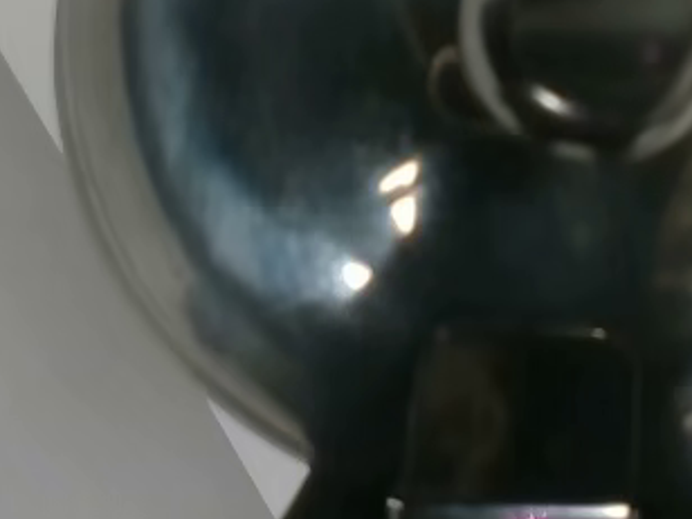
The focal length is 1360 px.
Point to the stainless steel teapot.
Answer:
(279, 82)

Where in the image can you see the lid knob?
(596, 30)

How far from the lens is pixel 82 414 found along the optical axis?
404mm

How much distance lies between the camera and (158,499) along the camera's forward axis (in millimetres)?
414

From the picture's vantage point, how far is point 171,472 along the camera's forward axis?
41.7 cm

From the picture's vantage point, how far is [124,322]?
411 mm
